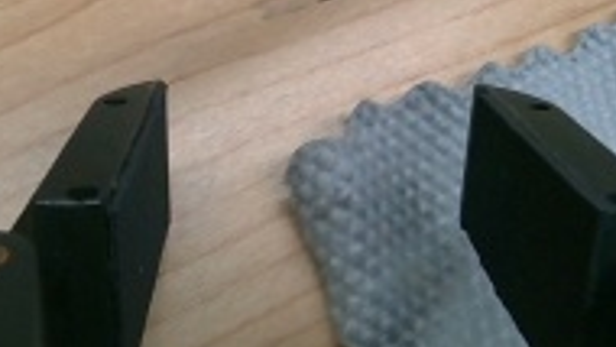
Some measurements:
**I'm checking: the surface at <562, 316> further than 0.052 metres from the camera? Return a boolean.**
true

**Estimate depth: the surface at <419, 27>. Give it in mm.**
134 millimetres

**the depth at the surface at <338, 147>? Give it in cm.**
11.9 centimetres

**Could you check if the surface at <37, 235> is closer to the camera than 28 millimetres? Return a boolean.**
false

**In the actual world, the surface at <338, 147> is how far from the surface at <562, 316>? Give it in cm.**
5.1 centimetres

